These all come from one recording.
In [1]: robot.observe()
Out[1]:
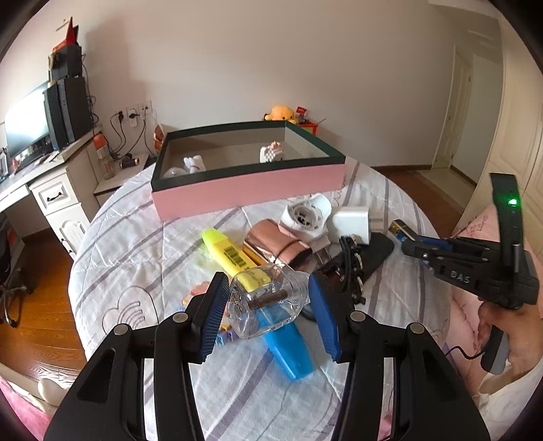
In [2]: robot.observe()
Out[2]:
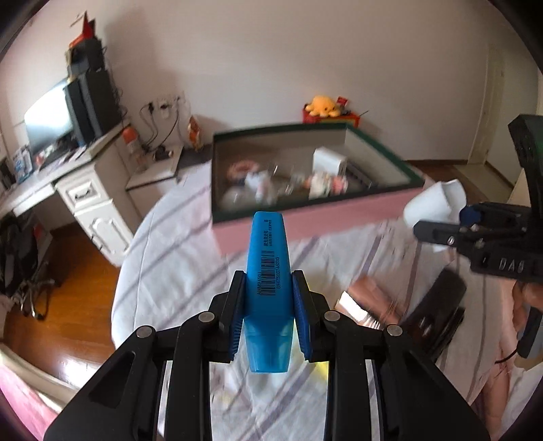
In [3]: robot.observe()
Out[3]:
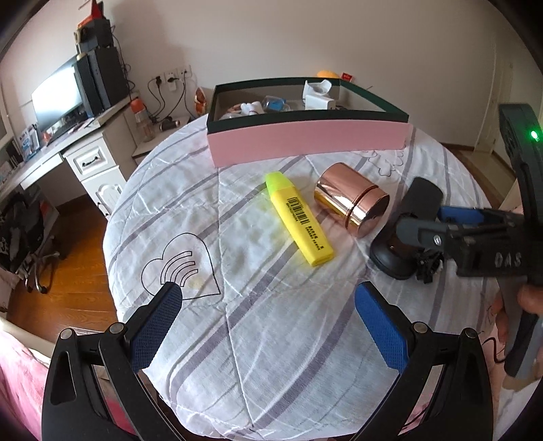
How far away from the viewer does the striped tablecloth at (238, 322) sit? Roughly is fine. I'd estimate 0.12 m.
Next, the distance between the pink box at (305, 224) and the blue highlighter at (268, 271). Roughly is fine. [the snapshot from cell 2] That's roughly 0.12 m.
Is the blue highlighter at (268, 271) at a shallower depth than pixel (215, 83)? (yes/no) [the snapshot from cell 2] Yes.
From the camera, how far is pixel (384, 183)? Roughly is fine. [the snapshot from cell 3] The camera is 0.21 m from pixel (384, 183).
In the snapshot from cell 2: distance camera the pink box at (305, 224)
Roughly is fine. The depth is 0.22 m.
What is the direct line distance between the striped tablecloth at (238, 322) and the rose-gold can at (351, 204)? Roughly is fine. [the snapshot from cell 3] Roughly 0.12 m.
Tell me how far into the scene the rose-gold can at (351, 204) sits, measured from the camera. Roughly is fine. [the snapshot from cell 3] It's 0.15 m away.
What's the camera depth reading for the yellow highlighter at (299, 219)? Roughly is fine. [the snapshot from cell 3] Close to 0.16 m.
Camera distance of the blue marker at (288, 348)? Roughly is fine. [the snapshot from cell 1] Estimated at 0.13 m.
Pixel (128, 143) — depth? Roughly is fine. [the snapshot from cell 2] Approximately 0.84 m.
